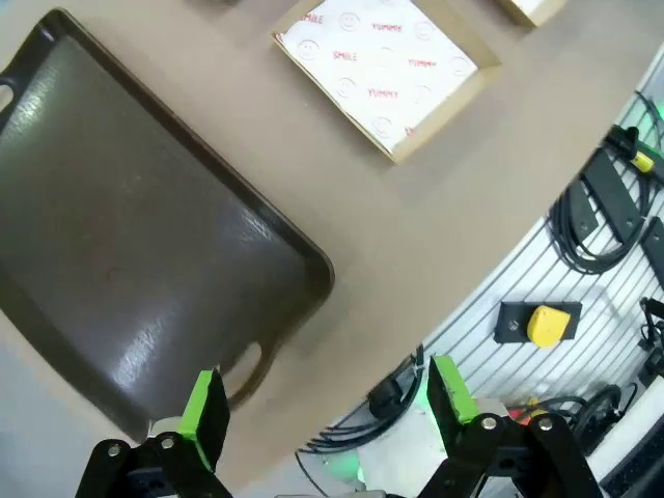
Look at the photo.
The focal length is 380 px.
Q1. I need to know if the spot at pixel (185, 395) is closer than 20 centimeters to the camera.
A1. nope

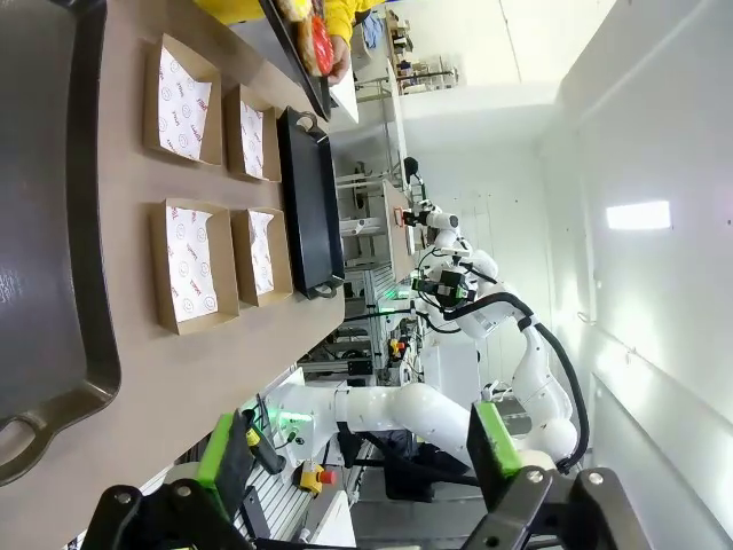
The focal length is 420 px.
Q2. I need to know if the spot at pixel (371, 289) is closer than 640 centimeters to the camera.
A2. yep

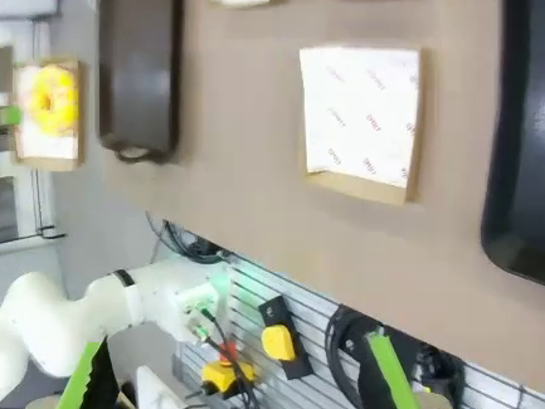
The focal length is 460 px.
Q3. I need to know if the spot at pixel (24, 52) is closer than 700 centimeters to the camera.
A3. yep

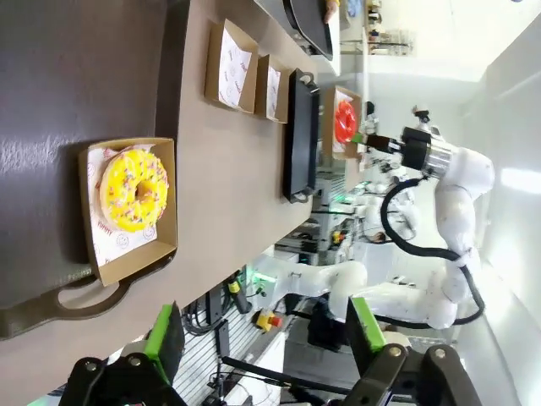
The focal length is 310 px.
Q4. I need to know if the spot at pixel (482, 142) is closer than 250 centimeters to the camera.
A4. nope

